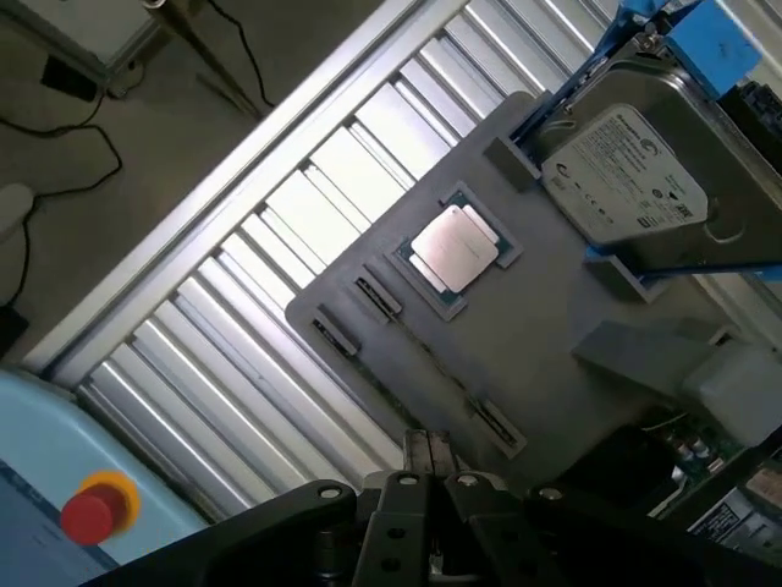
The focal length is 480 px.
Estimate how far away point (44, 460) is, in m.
0.27
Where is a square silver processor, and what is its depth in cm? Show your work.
Pixel: (455, 247)
Edges: (425, 278), (483, 220)
Span in the image = √((483 - 425)² + (278 - 220)²) = 82 px
Real span ≈ 4.9 cm
Depth = focal length × real span / span in the image = 480 × 4.9 / 82 = 28.7 cm
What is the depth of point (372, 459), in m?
0.32
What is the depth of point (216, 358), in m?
0.31
